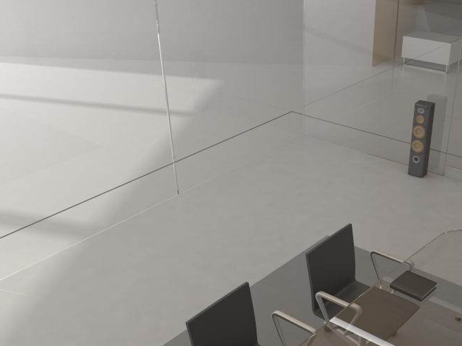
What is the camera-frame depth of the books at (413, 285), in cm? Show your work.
Edges: (396, 278), (430, 293)
Physical size across the line of sight ≈ 19.1 cm
Apparent size = √((430 - 396)² + (293 - 278)²) = 37 px
Focal length ≈ 630 px
Distance = focal length · physical size / apparent size = 630 · 19.1 / 37 = 325.2 cm
